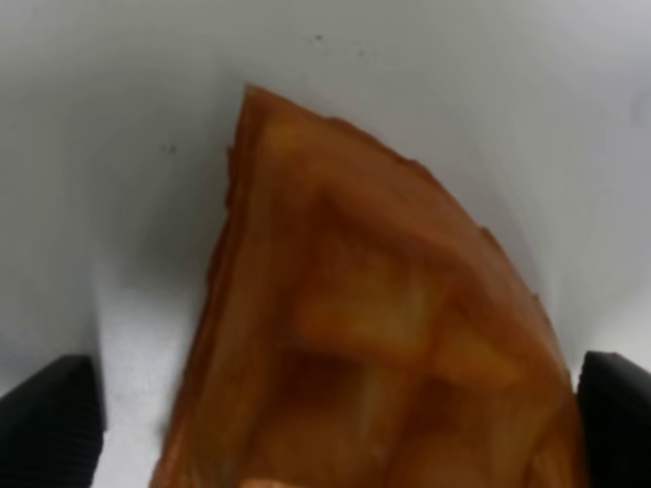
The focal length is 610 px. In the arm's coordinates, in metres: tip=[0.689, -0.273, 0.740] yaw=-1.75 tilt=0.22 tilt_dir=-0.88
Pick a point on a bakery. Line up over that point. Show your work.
Bakery: pixel (376, 337)
Spot straight below the gripper: (347, 405)
Offset right in the image ≈ 0.001 m
Offset up in the image ≈ 0.022 m
Image right, in the arm's axes = (cos(yaw), sin(yaw)) = (cos(-1.75), sin(-1.75)) = (-0.178, -0.984)
Image up, in the arm's axes = (-sin(yaw), cos(yaw)) = (0.984, -0.178)
Move = offset right × image right + offset up × image up = 0.001 × (-0.178, -0.984) + 0.022 × (0.984, -0.178) = (0.021, -0.005) m
New position = tip + move = (0.689, -0.273) + (0.021, -0.005) = (0.710, -0.278) m
Length of the move = √(0.021² + (-0.005)²) = 0.022 m
Lined up already (within 0.02 m)? 0.022 ≥ 0.02, so no
